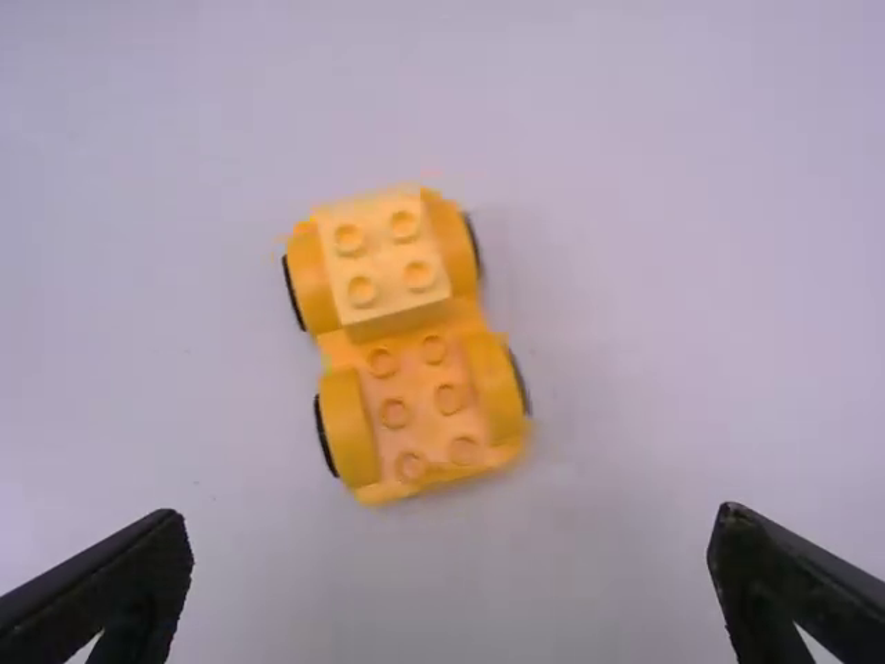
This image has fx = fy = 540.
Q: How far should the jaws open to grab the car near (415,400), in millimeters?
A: 52 mm
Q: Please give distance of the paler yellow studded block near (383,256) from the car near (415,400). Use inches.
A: 1.7 in
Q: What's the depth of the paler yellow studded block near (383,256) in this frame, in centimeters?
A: 15.3 cm
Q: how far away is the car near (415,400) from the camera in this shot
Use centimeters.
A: 15.9 cm
